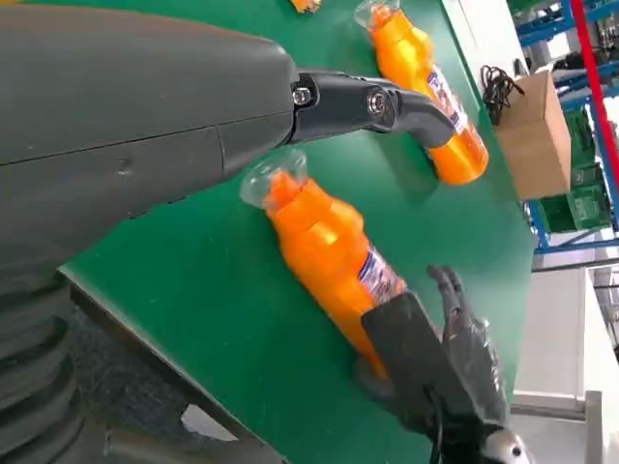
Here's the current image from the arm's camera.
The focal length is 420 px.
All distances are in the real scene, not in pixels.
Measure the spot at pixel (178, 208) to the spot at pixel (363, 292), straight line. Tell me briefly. About 16.5 cm, straight-line.
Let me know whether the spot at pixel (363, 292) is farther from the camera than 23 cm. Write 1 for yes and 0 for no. 1
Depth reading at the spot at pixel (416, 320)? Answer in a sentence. I'd say 33.6 cm.
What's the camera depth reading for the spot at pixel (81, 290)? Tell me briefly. Somewhere near 25.5 cm.
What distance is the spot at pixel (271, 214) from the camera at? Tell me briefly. About 34.4 cm from the camera.
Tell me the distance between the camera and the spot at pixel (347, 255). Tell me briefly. About 34.6 cm.
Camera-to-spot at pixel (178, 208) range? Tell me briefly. Approximately 30.6 cm.
